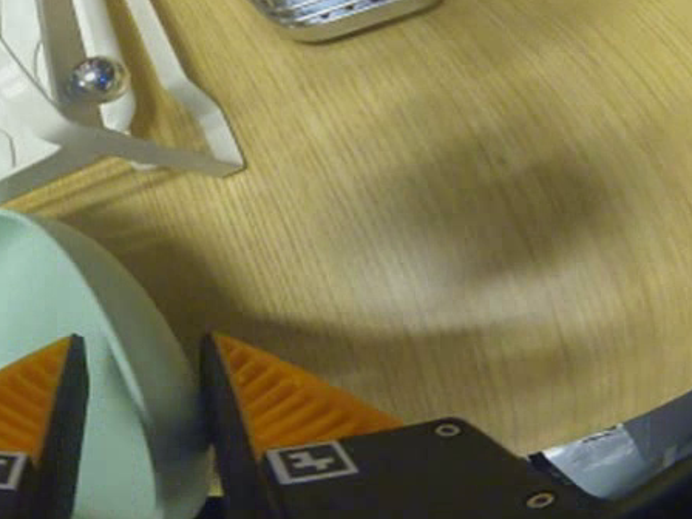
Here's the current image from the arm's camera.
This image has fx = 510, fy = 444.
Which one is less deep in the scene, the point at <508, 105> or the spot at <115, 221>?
point at <508, 105>
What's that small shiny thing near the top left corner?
It's a shiny silver ball or rounded knob by some white parts.
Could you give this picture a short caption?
Gripper at a bowl's rim
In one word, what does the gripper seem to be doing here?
Grasping
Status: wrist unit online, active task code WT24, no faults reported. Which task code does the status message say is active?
WT24
